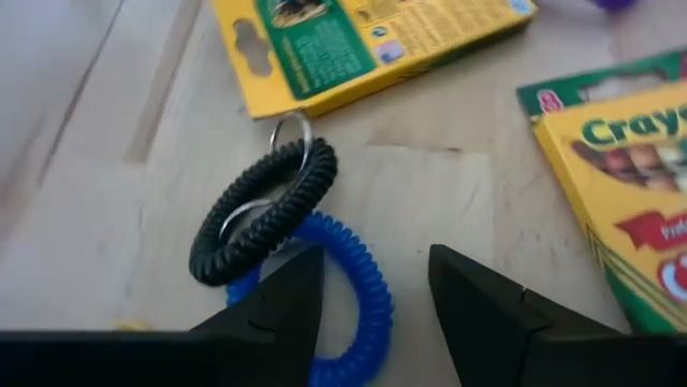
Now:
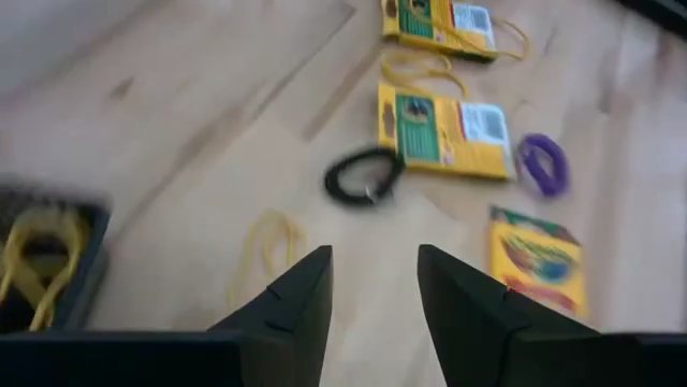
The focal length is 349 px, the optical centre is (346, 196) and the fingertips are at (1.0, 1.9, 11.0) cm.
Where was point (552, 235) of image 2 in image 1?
[671, 79]
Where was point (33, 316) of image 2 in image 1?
out of view
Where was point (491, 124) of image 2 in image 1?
out of view
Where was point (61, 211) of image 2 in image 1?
out of view
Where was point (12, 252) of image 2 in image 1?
out of view
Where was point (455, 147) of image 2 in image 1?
[394, 23]
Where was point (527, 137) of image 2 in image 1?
out of view
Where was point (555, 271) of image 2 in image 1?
out of view
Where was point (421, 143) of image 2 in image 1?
[328, 53]
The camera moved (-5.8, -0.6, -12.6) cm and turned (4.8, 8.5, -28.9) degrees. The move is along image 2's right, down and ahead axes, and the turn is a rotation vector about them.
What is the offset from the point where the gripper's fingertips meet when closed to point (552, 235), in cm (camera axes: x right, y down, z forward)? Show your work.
Match in image 1: (671, 79)
Lens distortion: small
Without the rotation = (671, 79) rotated by (-4.8, -8.5, 28.9) degrees = (592, 259)
Disparity in x = 592 - 552 = 40 px
Pixels from centre = 592 - 346 = 246 px
Depth = (focal length * move right - pixels from centre * move ahead) / disparity = (349 * (-5.8) - 246 * (-12.6)) / 40 = (-2024.2 - (-3099.6)) / 40 = 1075.4 / 40 = 26.9 cm
Right of the camera: about 16.0 cm
Down from the camera: about 3.1 cm
From the fingertips = (right, down, depth) - fingertips = (16.0, 3.1, 26.9) - (1.0, 1.9, 11.0) = (15.0, 1.2, 15.9) cm
Between the fingers? no
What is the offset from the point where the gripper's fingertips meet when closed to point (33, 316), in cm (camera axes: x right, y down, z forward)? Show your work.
Match in image 1: out of view, so can't triangulate
Depth by eye: about 14.9 cm
Right of the camera: about -13.5 cm
Down from the camera: about 5.2 cm
From the fingertips = (right, down, depth) - fingertips = (-13.5, 5.2, 14.9) - (1.0, 1.9, 11.0) = (-14.5, 3.3, 3.9) cm
Between the fingers? no
